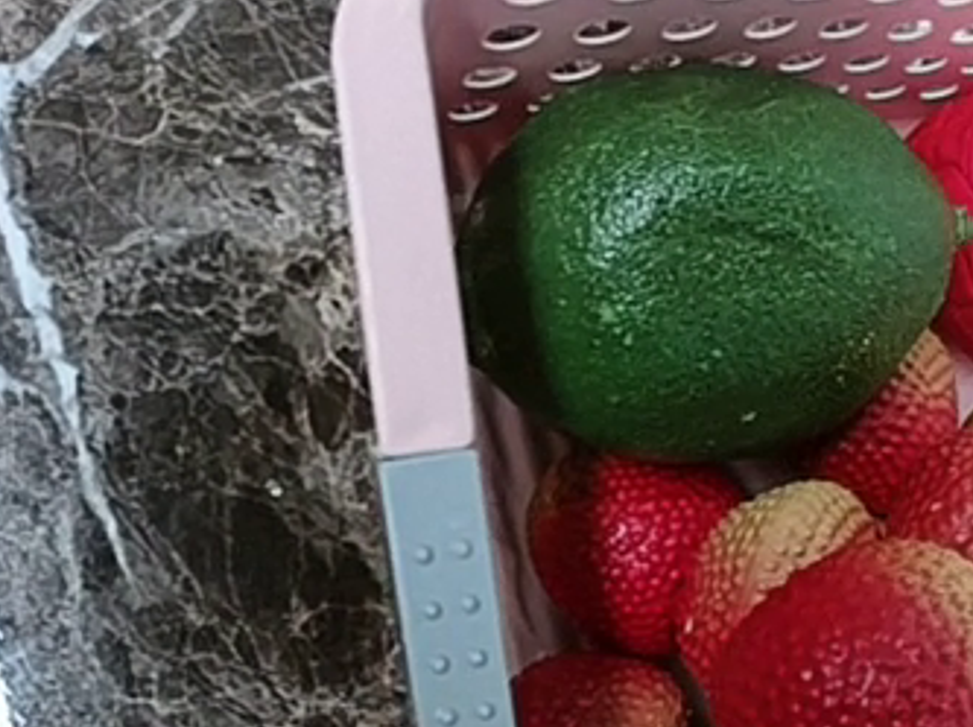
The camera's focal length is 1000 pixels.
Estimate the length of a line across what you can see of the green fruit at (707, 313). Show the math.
Real size ≈ 6.0 cm
Opposite edges: (707, 68), (707, 456)
Size in pixels = 456 − 68 = 388 px
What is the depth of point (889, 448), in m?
0.163
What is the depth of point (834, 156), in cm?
13.5
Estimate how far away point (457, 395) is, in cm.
11.0
